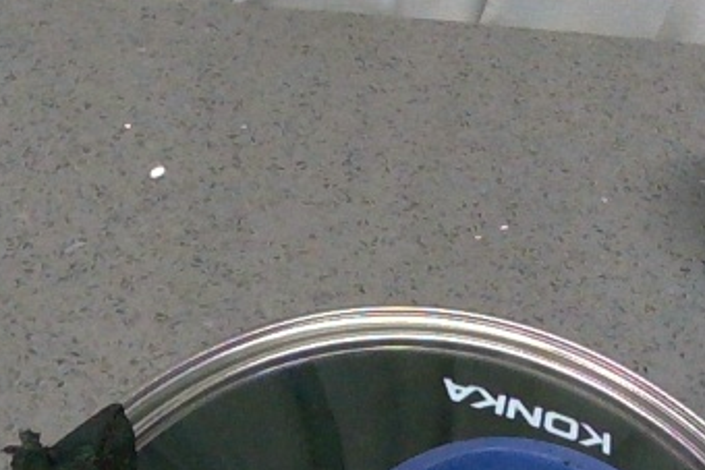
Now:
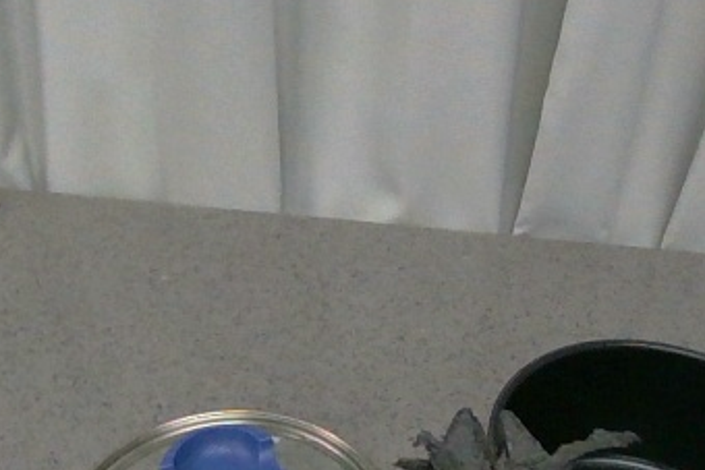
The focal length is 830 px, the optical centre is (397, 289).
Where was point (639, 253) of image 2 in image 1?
[445, 33]
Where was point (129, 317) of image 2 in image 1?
out of view
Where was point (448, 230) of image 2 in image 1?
out of view
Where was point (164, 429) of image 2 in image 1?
out of view
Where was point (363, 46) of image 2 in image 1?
out of view
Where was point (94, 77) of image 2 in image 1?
out of view
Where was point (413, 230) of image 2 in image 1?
out of view
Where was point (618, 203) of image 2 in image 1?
out of view
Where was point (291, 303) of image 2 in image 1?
out of view
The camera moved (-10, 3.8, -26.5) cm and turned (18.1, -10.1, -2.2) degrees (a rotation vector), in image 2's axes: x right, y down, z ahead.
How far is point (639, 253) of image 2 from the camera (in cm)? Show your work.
In image 1: (445, 33)
Lens distortion: small
Corrected for the turn = (445, 33) rotated by (-18.1, 10.1, 2.2) degrees = (595, 305)
Parallax in y = 305 - 253 = 52 px
Pixels from centre = 305 - 289 = 16 px
Depth = (focal length × move down - pixels from centre × move ahead) / parallax = (830 × 3.8 - 16 × (-26.5)) / 52 = (3154 - (-424)) / 52 = 3578 / 52 = 68.8 cm
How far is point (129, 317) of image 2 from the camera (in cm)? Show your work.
In image 1: out of view, so can't triangulate
Estimated depth ≈ 57.2 cm
